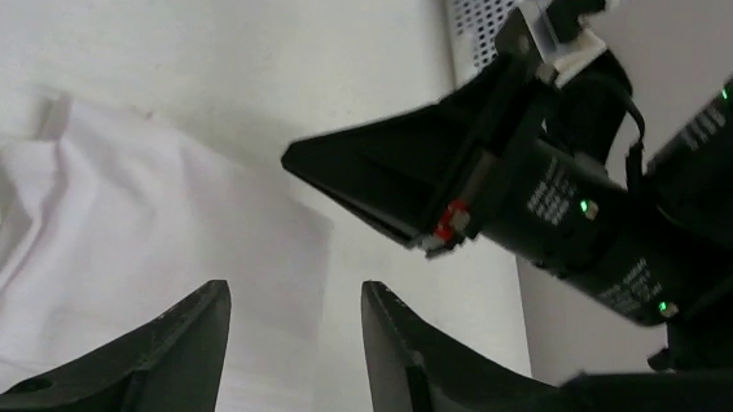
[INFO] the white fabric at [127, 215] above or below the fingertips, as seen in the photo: above
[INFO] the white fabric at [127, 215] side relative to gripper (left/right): left
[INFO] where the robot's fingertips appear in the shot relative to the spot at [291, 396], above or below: above
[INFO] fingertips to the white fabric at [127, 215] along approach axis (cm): 9
